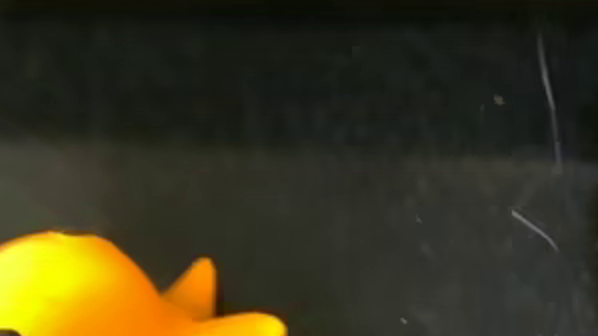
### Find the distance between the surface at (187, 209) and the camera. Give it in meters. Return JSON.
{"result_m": 0.32}

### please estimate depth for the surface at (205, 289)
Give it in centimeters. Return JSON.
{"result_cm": 29}

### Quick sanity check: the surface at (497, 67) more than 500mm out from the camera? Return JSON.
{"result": false}

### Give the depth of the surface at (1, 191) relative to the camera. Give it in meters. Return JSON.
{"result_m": 0.34}

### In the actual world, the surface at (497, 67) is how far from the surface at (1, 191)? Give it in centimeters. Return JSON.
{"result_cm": 26}

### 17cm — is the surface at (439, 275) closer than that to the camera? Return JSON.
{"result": false}

